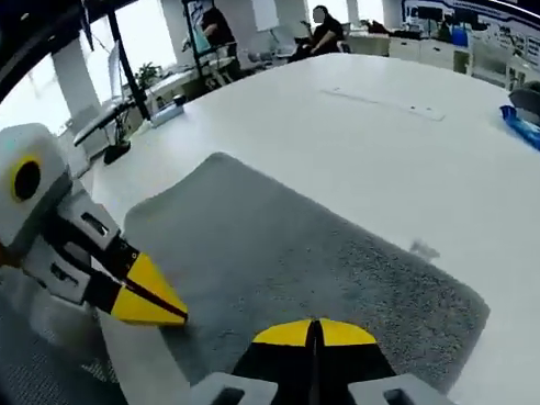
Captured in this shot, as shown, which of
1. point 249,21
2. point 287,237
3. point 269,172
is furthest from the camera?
point 249,21

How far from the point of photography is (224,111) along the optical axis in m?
0.54

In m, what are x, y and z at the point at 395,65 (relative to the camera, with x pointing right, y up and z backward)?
(0.435, 0.521, -0.656)

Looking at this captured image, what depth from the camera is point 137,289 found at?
12.6 centimetres

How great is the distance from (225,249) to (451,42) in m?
3.60

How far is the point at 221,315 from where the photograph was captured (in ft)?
0.54

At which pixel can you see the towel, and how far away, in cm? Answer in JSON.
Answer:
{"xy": [295, 246], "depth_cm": 19.4}

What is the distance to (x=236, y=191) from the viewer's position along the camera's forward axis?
0.892 feet

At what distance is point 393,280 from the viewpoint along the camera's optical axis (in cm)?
14.5

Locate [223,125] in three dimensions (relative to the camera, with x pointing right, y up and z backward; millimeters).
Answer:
(-100, 159, -459)

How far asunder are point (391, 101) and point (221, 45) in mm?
1773

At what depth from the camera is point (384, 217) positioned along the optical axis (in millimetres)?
196

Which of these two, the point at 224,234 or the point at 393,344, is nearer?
the point at 393,344

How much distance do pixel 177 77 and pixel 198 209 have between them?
2.37m

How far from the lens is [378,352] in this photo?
63 mm

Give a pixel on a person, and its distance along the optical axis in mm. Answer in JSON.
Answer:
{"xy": [328, 29], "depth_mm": 2124}

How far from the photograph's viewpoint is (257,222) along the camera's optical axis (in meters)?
0.23

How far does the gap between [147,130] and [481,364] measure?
0.87 meters

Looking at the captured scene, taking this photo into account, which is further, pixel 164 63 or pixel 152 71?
pixel 164 63
